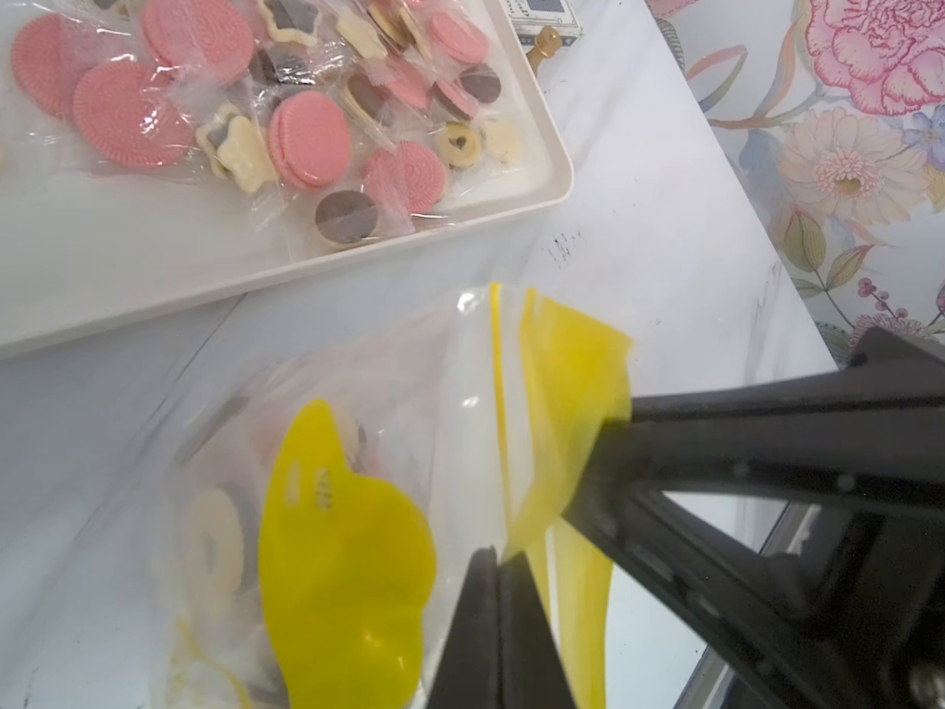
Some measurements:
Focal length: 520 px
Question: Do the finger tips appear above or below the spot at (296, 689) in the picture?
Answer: above

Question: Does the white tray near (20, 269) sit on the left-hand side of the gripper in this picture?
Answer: yes

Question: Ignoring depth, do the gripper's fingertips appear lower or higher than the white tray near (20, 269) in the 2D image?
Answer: lower

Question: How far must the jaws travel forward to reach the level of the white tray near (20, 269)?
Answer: about 11.4 centimeters

